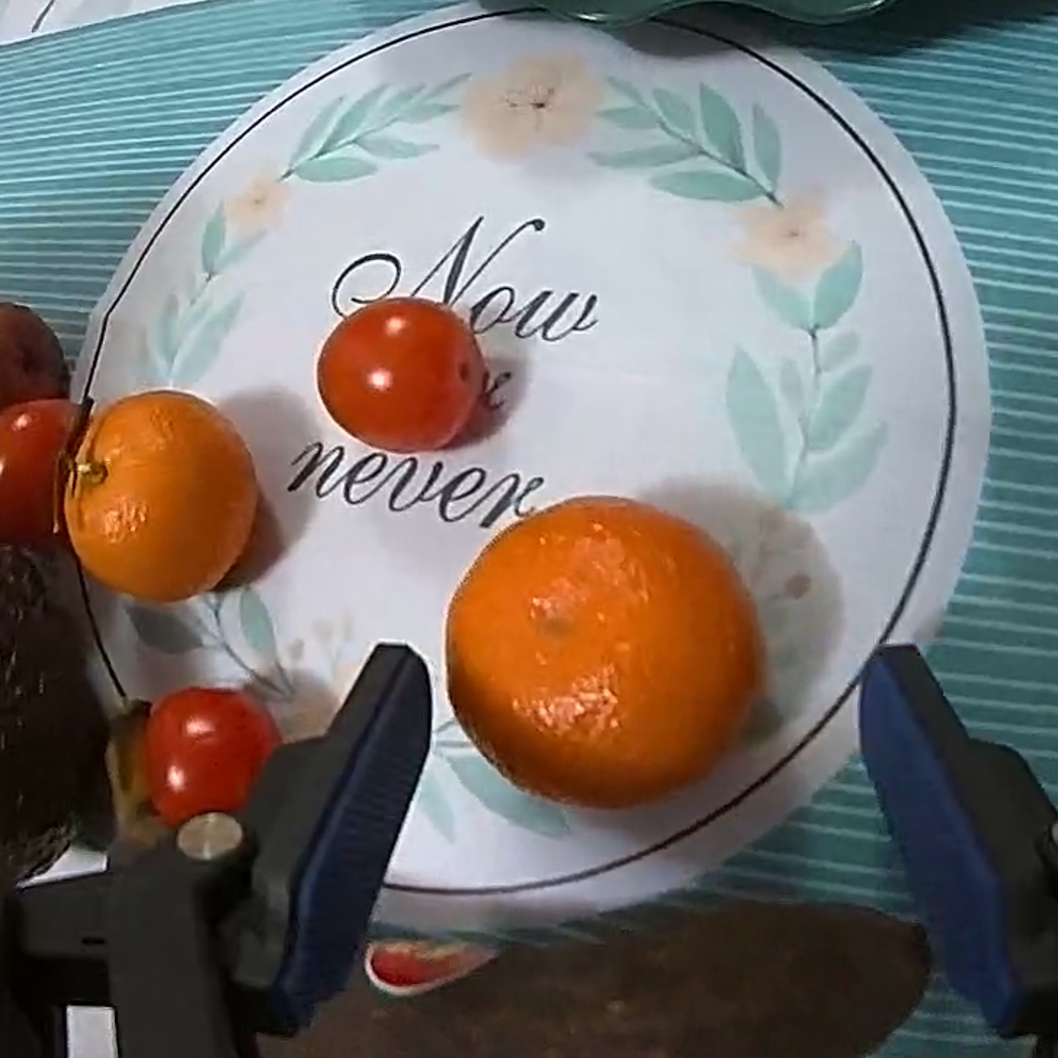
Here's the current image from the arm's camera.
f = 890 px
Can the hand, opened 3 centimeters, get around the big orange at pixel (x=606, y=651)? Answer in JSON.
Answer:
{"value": false}
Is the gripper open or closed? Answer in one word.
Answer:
Open
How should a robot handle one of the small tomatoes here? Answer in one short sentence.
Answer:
Grip it gently, because squeezing too hard could burst its skin.
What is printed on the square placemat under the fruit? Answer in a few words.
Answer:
The placemat is round, not square.
